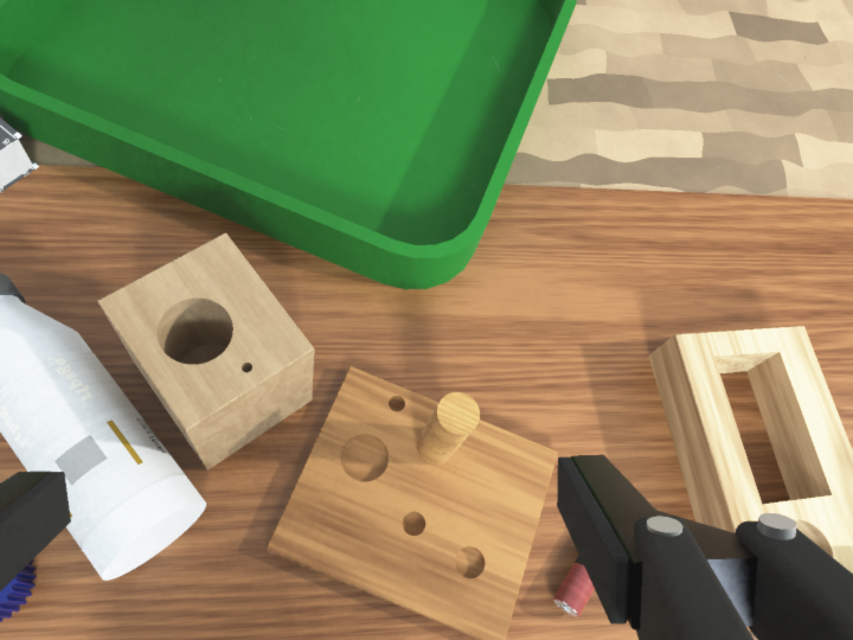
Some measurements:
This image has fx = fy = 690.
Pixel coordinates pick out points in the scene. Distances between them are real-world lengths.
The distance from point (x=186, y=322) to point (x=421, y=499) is 14.2 centimetres.
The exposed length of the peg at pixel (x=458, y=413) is 5.9 centimetres.
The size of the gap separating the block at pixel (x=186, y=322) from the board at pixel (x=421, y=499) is 1.2 centimetres.
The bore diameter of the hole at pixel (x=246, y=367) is 0.5 centimetres.
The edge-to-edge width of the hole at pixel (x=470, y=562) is 1.5 centimetres.
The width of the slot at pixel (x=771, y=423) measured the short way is 4.2 centimetres.
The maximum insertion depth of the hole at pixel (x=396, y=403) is 0.6 centimetres.
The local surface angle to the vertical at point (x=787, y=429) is 0 deg.
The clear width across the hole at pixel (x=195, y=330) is 3.1 centimetres.
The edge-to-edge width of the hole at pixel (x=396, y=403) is 0.9 centimetres.
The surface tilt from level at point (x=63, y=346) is 42 deg.
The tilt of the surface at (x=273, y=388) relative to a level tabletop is 90 deg.
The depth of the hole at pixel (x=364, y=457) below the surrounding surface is 0.5 centimetres.
